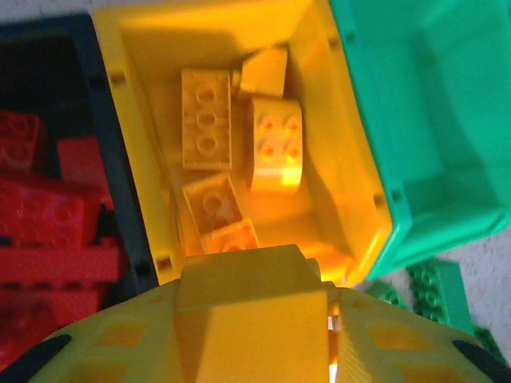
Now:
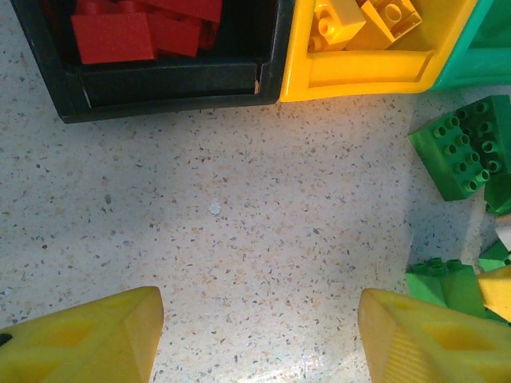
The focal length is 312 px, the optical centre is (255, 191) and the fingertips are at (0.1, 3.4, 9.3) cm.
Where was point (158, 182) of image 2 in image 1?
out of view
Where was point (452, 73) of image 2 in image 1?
[387, 262]
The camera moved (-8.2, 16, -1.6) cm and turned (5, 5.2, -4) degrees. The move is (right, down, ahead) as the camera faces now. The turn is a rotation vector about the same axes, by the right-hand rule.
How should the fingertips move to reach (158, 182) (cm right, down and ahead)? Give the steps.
Match in image 1: out of view, so can't triangulate
Depth by eye ≈ 19.3 cm
Right of the camera = (x - centre x) * depth / focal length = (158 - 255) * 19.3 / 312 = -6.0 cm
Down from the camera = (y - centre y) * depth / focal length = (182 - 191) * 19.3 / 312 = -0.6 cm
Offset = (right, down, depth) - fingertips = (-6.0, -0.6, 19.3) - (0.1, 3.4, 9.3) = (-6.1, -4.0, 10.0) cm
Between the fingers? no
